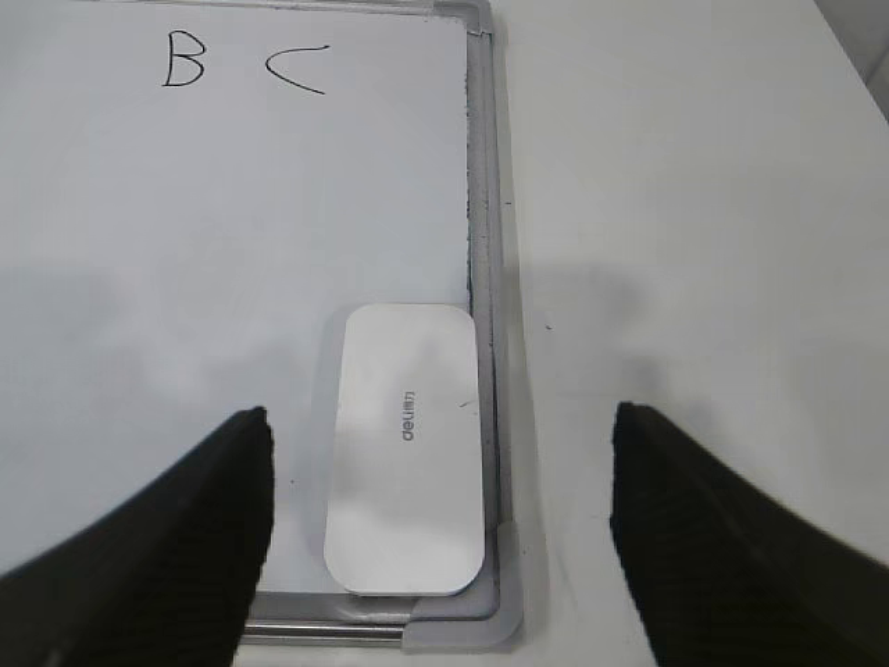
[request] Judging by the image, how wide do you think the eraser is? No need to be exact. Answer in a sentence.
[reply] To fit around the eraser, the fingers should spread 2 inches.
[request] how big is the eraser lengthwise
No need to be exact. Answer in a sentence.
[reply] End to end, the eraser spans about 5 inches.
